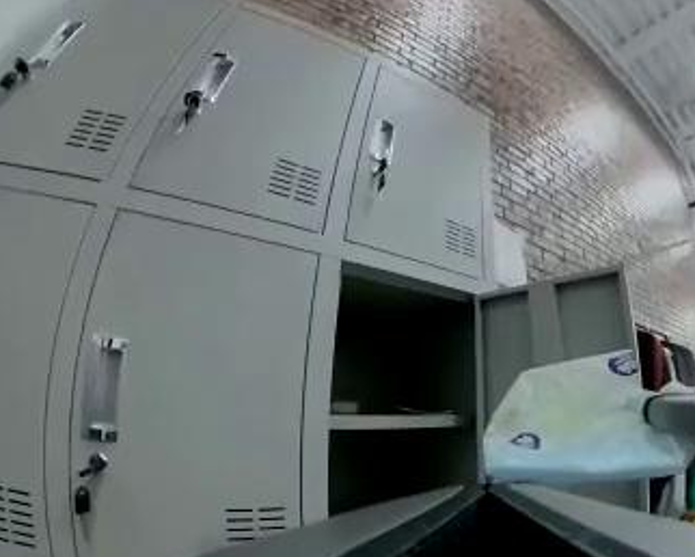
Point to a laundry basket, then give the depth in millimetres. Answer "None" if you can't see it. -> None
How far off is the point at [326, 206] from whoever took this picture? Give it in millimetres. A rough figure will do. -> 501 mm
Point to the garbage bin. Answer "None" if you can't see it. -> None
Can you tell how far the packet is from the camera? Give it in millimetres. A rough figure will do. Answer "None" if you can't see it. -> 164 mm
